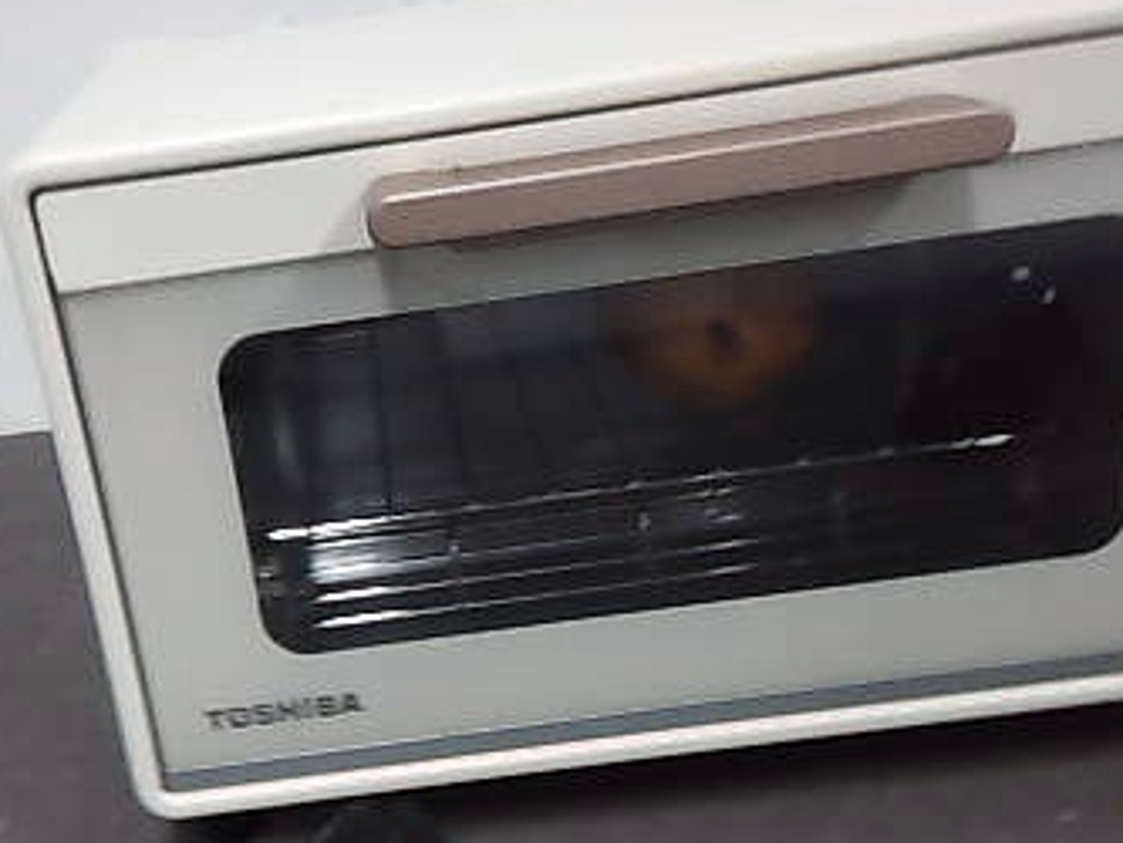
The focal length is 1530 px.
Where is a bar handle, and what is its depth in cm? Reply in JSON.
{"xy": [689, 170], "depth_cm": 32.3}
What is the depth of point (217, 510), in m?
0.381
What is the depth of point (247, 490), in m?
0.382
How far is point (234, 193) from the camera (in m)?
0.341
